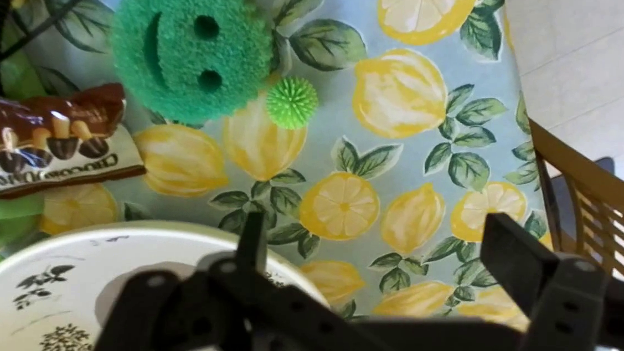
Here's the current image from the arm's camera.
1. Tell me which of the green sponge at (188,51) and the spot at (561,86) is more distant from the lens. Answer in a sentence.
Ranking the green sponge at (188,51) and the spot at (561,86) by depth, the farther comes out as the spot at (561,86).
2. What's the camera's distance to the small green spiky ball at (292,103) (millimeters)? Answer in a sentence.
Relative to the camera, the small green spiky ball at (292,103) sits at a depth of 283 mm.
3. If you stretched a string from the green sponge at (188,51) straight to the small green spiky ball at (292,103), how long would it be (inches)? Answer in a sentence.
Taking depth into account, the green sponge at (188,51) and the small green spiky ball at (292,103) are 3.0 in apart.
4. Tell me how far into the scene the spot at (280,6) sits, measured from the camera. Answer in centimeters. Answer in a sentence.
The camera is separated from the spot at (280,6) by 27.5 cm.
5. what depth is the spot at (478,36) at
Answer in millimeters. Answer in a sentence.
The distance between the lens and the spot at (478,36) is 304 mm.
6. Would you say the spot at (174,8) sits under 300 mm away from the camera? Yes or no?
Yes
